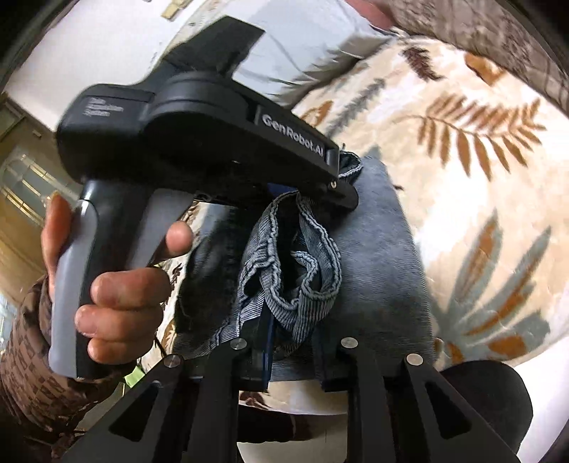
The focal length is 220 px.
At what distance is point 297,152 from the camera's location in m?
0.074

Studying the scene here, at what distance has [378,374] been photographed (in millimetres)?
59

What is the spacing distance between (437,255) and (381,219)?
0.048 meters

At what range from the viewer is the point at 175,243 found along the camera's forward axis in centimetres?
9.0

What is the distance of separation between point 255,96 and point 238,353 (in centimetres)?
9.0

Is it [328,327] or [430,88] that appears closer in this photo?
[328,327]

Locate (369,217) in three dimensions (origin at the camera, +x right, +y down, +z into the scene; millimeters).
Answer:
(58, -20, 151)

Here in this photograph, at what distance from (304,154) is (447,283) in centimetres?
11.3

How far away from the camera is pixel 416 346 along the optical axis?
0.099 metres

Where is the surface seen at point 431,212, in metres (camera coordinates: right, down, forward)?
(0.104, -0.024, 0.134)

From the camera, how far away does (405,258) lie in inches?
4.96

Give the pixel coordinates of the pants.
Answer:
(383, 256)

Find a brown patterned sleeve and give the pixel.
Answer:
(28, 360)

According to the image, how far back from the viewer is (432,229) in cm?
12.9

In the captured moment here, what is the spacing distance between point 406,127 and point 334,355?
23.2 cm

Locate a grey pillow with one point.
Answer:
[312, 39]

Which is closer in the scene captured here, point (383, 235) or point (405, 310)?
point (405, 310)

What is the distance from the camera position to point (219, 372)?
62mm

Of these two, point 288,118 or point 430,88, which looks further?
point 430,88

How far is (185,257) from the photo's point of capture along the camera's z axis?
502 millimetres
